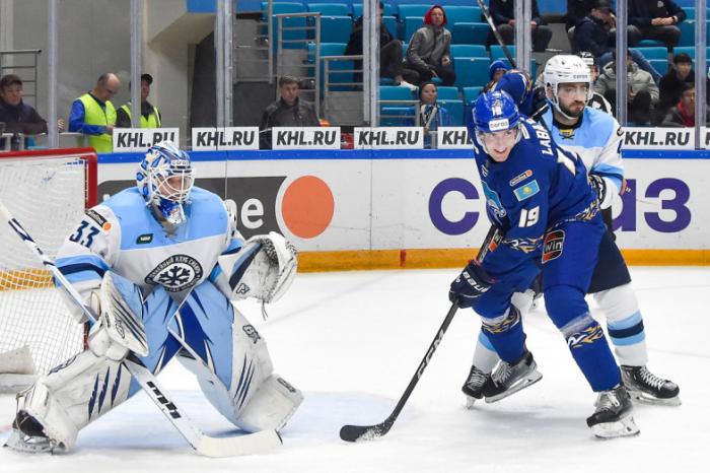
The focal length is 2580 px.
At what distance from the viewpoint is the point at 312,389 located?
9329 mm

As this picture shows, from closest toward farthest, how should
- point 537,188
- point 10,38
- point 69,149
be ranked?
point 537,188 < point 69,149 < point 10,38

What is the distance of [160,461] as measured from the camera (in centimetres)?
722

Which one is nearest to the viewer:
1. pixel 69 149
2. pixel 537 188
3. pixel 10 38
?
pixel 537 188

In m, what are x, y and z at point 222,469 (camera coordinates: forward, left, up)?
(7.02, 0.36, -0.63)

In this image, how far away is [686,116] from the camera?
16.1 m

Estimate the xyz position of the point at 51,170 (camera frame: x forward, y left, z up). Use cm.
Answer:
(958, 113, 25)

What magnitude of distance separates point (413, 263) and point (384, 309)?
2.84m

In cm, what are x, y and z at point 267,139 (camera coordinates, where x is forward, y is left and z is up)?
(1533, 52, 58)

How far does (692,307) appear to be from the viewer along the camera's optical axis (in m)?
12.9

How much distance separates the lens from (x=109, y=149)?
14695 millimetres

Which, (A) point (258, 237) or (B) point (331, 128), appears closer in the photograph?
(A) point (258, 237)

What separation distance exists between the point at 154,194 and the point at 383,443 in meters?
1.00

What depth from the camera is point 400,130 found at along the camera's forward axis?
15.7 m

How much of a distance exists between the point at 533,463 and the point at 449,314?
103 centimetres

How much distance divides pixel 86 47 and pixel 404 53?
2.66 metres

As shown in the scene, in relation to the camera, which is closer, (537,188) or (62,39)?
(537,188)

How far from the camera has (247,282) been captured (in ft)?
25.7

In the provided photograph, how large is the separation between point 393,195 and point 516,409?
7.06 metres

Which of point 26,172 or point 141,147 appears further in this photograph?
point 141,147

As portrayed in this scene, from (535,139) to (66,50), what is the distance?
740cm

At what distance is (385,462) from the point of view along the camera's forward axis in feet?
23.6

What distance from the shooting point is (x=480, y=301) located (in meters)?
8.21
